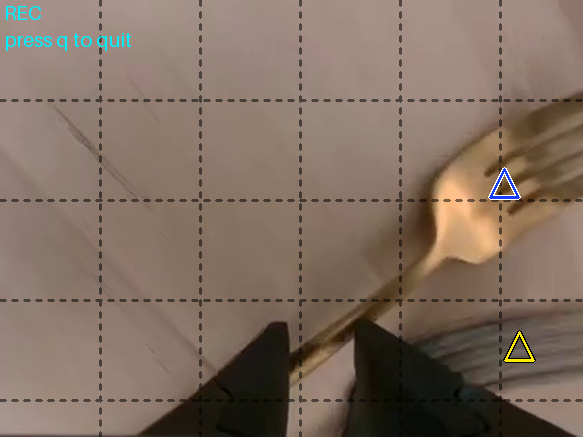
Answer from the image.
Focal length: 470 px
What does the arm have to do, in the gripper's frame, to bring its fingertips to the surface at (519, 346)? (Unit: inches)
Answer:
2.1 to the right; 0.4 down; 0.5 forward
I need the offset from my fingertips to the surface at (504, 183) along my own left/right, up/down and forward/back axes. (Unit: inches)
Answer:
1.6 to the right; 1.3 up; 0.5 forward
